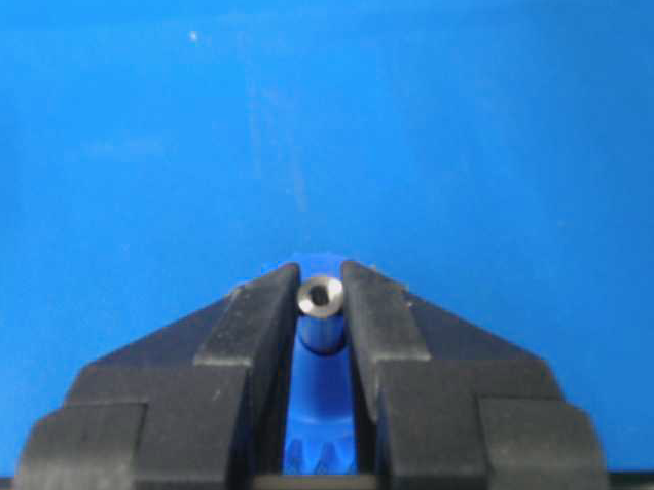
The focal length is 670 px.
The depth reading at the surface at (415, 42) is 11.5 in.
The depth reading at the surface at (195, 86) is 10.6 in.
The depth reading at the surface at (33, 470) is 2.7 in.
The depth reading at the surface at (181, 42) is 11.1 in.
